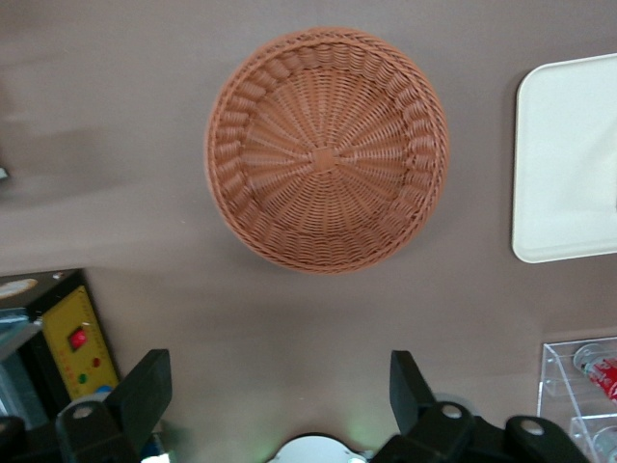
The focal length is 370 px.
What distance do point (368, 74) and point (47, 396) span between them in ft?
1.876

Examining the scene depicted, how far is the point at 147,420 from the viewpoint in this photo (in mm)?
128

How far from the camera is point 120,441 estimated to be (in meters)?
0.088

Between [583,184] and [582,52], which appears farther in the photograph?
[583,184]

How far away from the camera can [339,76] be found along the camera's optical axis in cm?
45.7

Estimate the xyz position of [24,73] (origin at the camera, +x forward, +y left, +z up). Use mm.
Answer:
(473, 364, 207)

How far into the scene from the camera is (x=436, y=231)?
534mm

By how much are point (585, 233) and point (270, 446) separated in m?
0.620

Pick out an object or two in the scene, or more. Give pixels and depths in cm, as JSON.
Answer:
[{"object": "tray", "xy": [564, 164], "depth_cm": 49.8}, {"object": "basket", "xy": [325, 149], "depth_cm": 48.6}]

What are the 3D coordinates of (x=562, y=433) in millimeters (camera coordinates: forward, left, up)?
(95, -64, -50)

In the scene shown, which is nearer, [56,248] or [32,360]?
[32,360]

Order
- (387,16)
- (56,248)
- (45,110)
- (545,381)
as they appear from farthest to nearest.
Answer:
(545,381) → (56,248) → (45,110) → (387,16)

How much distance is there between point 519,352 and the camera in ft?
1.968

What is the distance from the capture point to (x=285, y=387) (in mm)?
630

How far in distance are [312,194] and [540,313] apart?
0.399 metres

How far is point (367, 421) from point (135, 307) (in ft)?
1.429

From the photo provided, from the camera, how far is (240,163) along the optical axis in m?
0.491

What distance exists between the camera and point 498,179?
50.9 centimetres
